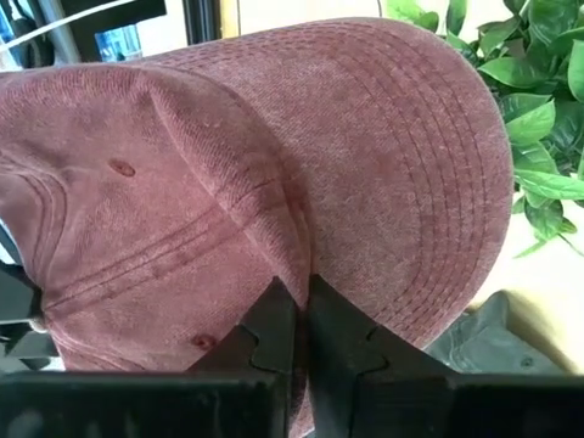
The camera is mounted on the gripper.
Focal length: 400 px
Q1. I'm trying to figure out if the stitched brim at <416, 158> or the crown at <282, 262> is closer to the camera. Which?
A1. the crown

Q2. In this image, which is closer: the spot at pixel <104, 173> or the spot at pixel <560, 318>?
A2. the spot at pixel <104, 173>

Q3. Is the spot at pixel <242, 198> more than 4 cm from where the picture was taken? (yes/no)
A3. yes

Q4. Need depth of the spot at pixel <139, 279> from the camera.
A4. approximately 12.4 cm

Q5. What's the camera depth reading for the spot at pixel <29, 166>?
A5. approximately 12.4 cm

